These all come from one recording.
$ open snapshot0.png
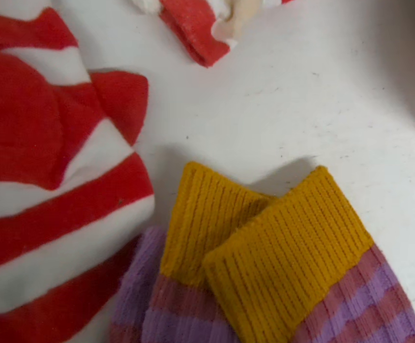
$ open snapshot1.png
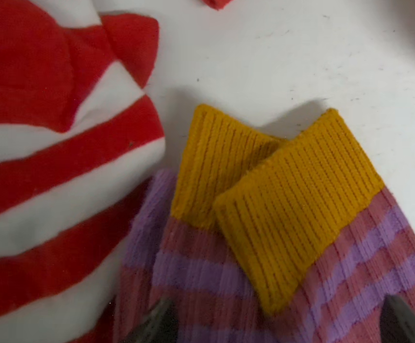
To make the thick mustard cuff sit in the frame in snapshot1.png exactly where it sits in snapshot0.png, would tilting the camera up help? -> yes
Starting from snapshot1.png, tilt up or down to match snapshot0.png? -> up
